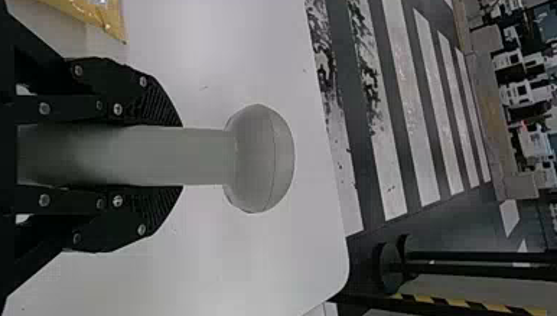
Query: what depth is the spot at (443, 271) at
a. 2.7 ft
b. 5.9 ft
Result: b
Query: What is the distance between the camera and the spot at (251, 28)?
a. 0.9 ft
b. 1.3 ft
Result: b
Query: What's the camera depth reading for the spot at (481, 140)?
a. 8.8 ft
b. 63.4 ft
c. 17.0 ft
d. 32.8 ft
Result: c
